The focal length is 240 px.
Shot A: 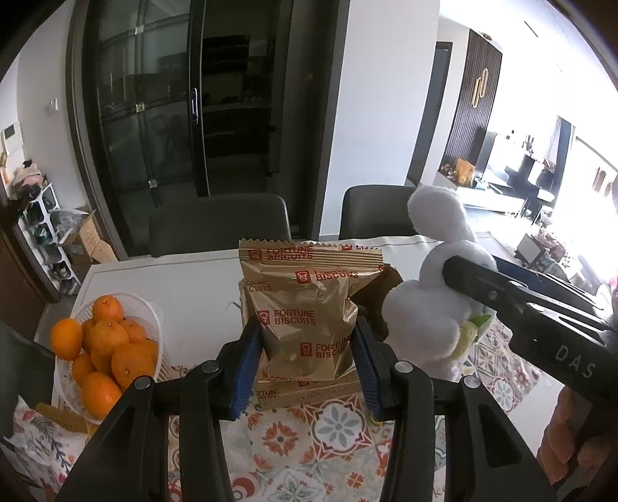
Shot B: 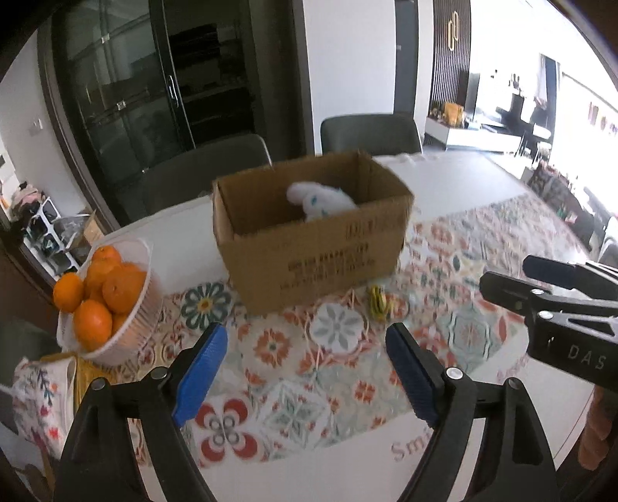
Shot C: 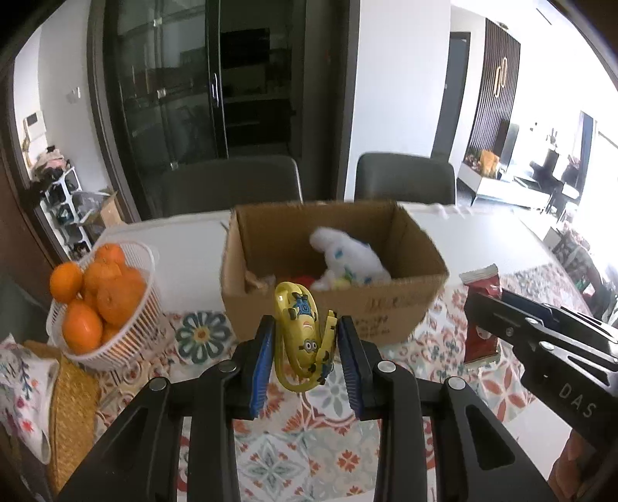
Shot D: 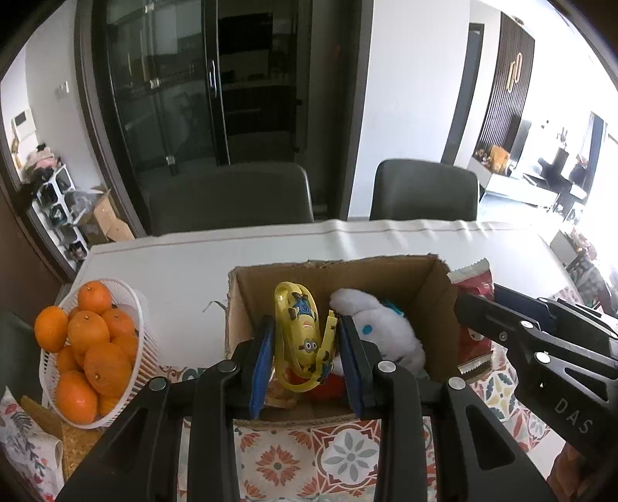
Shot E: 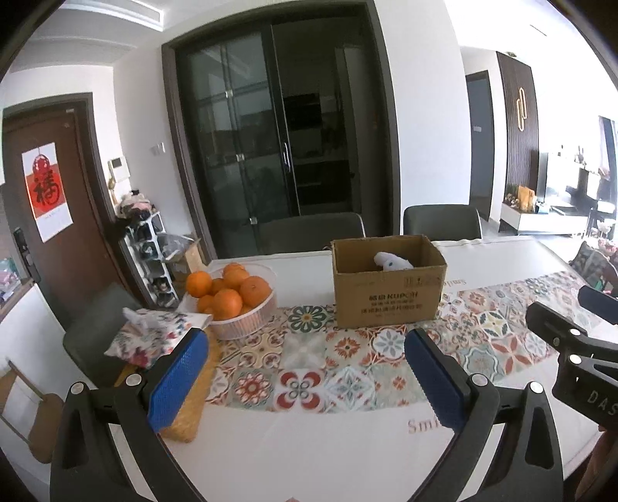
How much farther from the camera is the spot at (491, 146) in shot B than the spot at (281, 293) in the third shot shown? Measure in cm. 203.7 cm
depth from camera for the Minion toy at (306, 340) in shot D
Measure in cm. 10.2 cm
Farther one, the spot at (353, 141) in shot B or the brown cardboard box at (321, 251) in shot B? the spot at (353, 141) in shot B
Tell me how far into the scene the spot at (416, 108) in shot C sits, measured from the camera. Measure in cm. 110.3 cm
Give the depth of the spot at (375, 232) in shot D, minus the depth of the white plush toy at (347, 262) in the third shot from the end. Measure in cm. 20.9 cm
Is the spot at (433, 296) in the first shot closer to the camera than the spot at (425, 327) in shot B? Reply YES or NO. YES
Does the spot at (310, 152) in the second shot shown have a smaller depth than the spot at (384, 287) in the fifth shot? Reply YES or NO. NO
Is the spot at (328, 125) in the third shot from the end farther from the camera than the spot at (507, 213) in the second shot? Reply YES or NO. YES
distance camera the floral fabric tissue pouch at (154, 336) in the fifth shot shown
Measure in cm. 36.2 cm
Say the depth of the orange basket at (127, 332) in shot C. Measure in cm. 25.0 cm
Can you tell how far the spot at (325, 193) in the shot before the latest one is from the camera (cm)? 168.0 cm
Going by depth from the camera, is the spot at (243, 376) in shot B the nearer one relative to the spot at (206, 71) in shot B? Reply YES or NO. YES
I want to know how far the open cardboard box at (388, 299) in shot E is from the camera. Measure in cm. 46.1 cm
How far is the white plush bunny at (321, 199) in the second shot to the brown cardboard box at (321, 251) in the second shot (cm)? 9.0 cm
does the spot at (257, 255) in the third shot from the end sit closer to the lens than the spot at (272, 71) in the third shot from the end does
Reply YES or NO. YES
